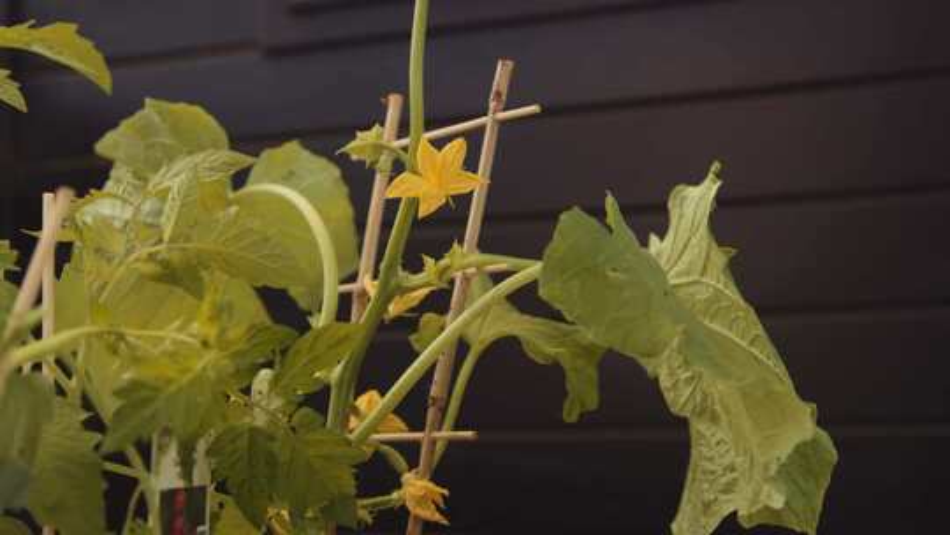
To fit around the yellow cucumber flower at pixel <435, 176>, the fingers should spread four centimetres.
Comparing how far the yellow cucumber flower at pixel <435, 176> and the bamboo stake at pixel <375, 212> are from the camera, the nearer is the yellow cucumber flower.
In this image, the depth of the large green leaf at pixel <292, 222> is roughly one hundred five centimetres.
